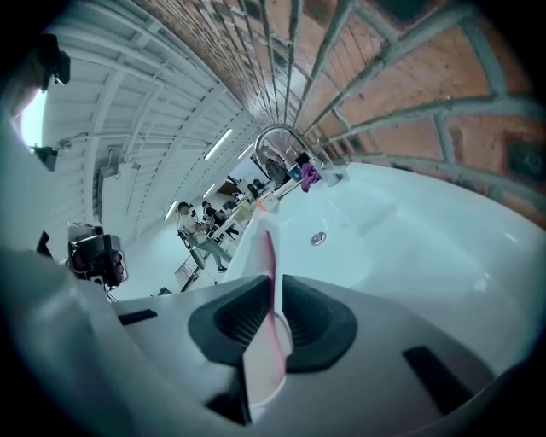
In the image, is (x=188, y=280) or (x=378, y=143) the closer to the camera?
(x=378, y=143)

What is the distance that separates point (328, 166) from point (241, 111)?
4.401 metres

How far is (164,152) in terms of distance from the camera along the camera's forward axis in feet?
7.428

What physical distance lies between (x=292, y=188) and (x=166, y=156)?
3.402 meters

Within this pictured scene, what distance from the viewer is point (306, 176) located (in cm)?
56.7

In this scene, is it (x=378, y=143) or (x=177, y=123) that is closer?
(x=378, y=143)

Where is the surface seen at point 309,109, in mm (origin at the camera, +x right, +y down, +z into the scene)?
(91, -281, 282)

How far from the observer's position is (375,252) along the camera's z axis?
0.141 m

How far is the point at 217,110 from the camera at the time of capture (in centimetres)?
252.5

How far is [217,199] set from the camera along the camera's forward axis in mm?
5167

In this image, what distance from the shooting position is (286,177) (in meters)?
2.634

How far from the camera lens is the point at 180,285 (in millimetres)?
3661

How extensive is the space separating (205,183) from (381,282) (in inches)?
223.59

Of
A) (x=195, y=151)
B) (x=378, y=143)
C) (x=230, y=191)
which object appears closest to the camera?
(x=378, y=143)

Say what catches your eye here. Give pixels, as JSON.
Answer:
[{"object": "slim pink toothbrush handle", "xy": [269, 255]}]

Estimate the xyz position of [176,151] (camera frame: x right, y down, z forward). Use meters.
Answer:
(-2.339, -1.495, 2.412)

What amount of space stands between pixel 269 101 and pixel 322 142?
394mm

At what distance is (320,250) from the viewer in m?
0.236
